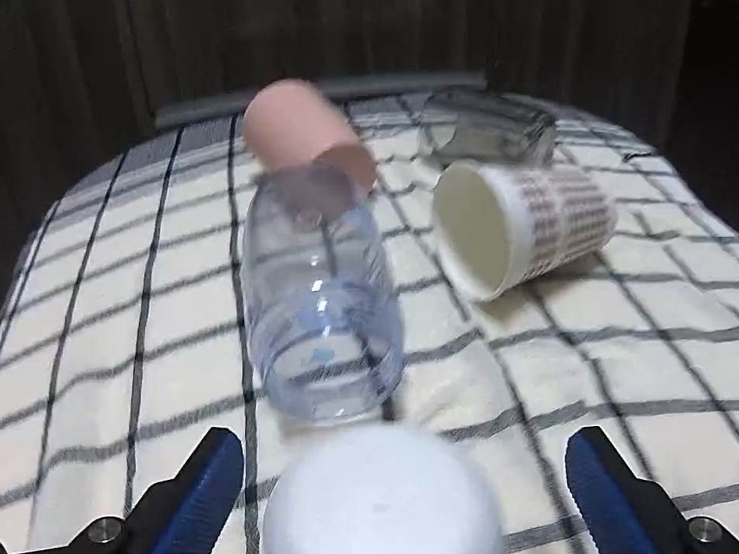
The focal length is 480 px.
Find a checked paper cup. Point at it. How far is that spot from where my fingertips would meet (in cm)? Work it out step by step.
Where the fingertips would meet: at (403, 429), depth: about 13.1 cm
Checked paper cup: at (520, 228), depth: about 21.8 cm
Ahead = object depth - fingertip depth = 21.8 - 13.1 = 8.7 cm
Right of the fingertips: about 5.4 cm
Down from the fingertips: about -7.1 cm
Straight-line distance = sqrt(ahead^2 + right^2 + down^2) = sqrt(8.7^2 + 5.4^2 + (-7.1)^2) = 12.5 cm
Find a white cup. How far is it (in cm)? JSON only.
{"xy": [383, 536], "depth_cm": 10.1}
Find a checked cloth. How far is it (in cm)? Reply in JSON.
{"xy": [683, 415], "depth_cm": 19.5}
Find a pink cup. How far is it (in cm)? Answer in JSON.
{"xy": [303, 135], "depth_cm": 30.2}
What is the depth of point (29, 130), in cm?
65.1
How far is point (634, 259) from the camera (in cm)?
28.5
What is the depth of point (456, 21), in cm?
69.7
